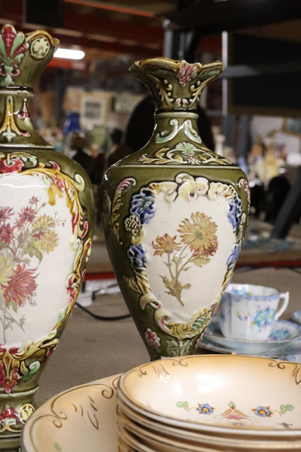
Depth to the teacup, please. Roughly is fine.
The depth of the teacup is 105 centimeters.
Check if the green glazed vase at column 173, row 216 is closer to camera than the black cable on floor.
Yes.
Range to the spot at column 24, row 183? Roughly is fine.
The distance from the camera to the spot at column 24, row 183 comes out to 78 centimeters.
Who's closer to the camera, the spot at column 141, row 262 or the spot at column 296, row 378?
Of the two, the spot at column 141, row 262 and the spot at column 296, row 378, the one nearest the camera is the spot at column 296, row 378.
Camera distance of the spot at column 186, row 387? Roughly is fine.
The distance from the camera to the spot at column 186, row 387 comes out to 76 centimeters.
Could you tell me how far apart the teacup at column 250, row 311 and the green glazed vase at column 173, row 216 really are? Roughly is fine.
The teacup at column 250, row 311 and the green glazed vase at column 173, row 216 sit about 24 centimeters from each other.
